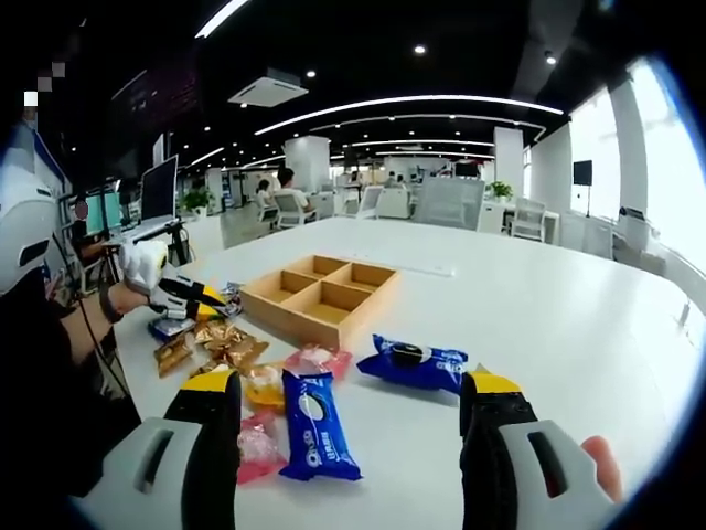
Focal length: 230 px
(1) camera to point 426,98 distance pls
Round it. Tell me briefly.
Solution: 10 ft.
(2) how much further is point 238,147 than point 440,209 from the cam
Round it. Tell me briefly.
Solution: About 12 ft.
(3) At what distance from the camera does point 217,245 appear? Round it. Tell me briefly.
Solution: 6 ft, roughly.
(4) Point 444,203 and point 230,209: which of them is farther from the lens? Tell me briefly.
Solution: Point 230,209, by depth.
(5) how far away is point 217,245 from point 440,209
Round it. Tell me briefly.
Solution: Close to 6 ft.
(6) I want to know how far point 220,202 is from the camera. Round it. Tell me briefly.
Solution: 16 ft, roughly.
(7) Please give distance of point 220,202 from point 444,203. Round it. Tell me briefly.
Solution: ~18 ft
